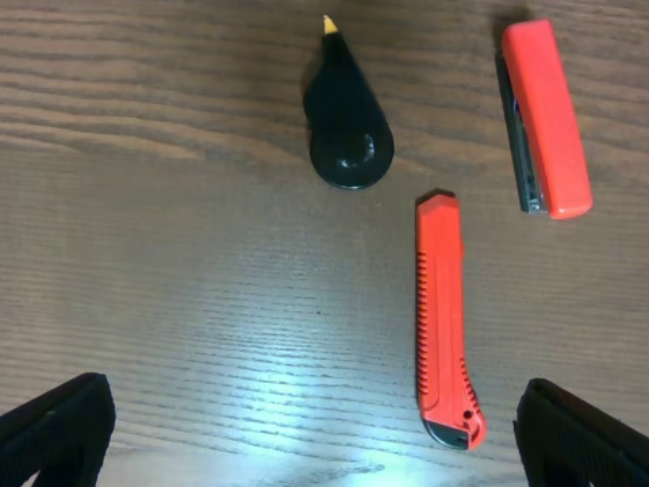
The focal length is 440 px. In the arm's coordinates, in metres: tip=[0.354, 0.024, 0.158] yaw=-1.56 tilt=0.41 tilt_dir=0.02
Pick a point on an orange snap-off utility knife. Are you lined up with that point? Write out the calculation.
Orange snap-off utility knife: at (452, 414)
Going straight down, the gripper lands at: (311, 286)
Offset right in the image ~ 0.082 m
Offset up in the image ~ -0.072 m
Image right, in the arm's axes = (cos(yaw), sin(yaw)) = (cos(-1.56), sin(-1.56)) = (0.011, -1.000)
Image up, in the arm's axes = (-sin(yaw), cos(yaw)) = (1.000, 0.011)
Move = offset right * image right + offset up * image up = 0.082 * (0.011, -1.000) + (-0.072) * (1.000, 0.011) = (-0.071, -0.083) m
Target = tip + move = (0.354, 0.024) + (-0.071, -0.083) = (0.283, -0.059) m
Length of the move = sqrt((-0.071)**2 + (-0.083)**2) = 0.109 m
Lined up (within 0.02 m)? 0.109 >= 0.02, so no
